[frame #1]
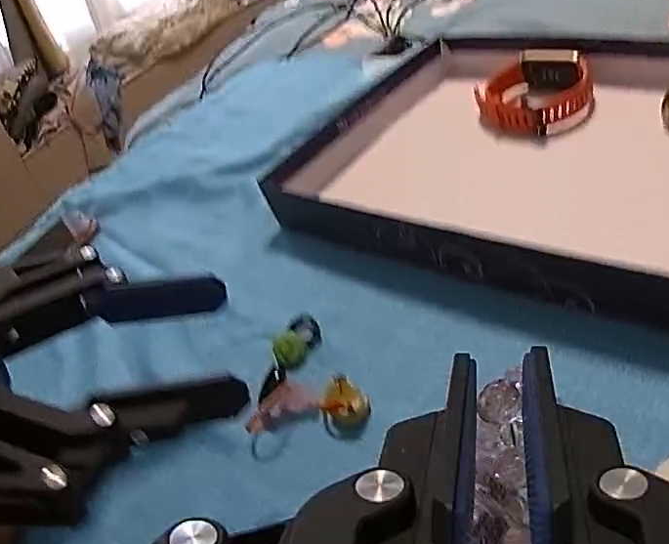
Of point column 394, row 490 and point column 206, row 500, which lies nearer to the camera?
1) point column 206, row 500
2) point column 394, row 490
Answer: 2)
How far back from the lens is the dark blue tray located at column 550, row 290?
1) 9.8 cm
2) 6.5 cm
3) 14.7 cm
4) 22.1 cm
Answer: 4)
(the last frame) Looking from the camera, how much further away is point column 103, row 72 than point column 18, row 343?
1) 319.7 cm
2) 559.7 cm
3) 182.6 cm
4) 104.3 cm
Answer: 3)
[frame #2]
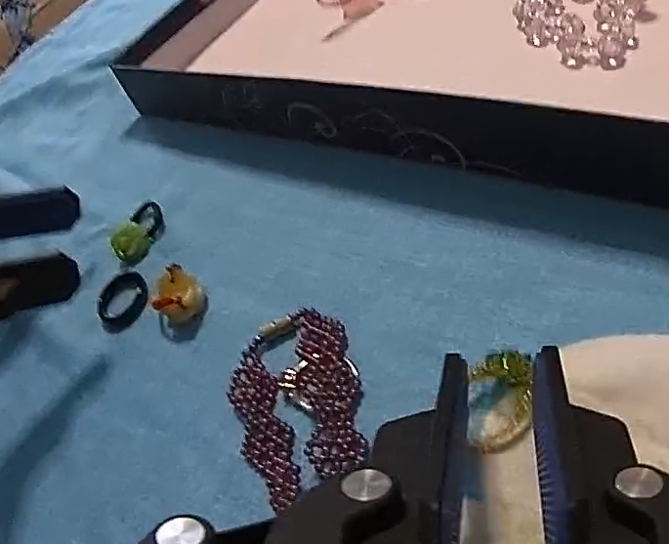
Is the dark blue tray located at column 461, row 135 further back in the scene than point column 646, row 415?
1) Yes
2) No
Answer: 1)
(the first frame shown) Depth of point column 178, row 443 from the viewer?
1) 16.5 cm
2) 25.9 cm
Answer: 2)
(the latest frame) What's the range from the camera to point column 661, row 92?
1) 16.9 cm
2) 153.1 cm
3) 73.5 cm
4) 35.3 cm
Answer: 1)
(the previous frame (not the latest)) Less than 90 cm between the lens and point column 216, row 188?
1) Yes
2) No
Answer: 1)
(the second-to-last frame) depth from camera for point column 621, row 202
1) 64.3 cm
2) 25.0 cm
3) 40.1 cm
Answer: 2)
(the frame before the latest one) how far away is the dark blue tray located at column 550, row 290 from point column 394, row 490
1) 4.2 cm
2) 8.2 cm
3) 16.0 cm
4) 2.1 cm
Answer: 3)
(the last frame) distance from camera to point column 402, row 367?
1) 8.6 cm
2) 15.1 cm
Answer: 2)
